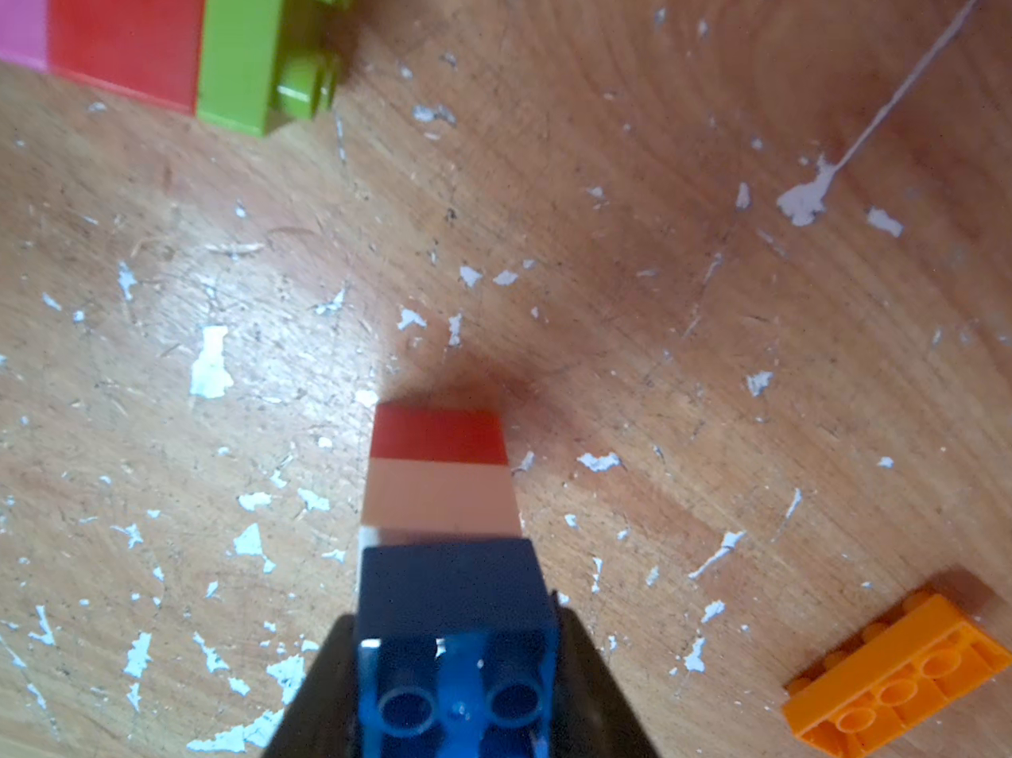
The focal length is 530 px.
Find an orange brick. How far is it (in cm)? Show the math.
Location: (920, 660)
Edges: (803, 740), (972, 622)
Apparent size = sqrt((972 - 803)**2 + (740 - 622)**2) = 206 px
Actual size ~ 6.5 cm
Depth = focal length * actual size / apparent size = 530 * 6.5 / 206 = 16.7 cm
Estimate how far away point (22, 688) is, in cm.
17.3
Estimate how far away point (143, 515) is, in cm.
14.6
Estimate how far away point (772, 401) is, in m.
0.141
